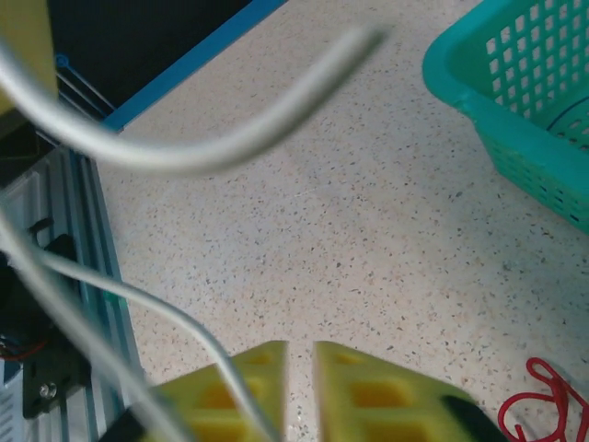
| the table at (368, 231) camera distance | 0.286 meters. |
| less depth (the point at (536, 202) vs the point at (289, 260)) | The point at (536, 202). |
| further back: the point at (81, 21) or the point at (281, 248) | The point at (81, 21). |
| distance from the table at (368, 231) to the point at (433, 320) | 0.083 meters. |
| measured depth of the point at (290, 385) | 0.254 meters. |
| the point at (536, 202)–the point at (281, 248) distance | 0.193 meters. |
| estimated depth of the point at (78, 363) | 0.333 meters. |
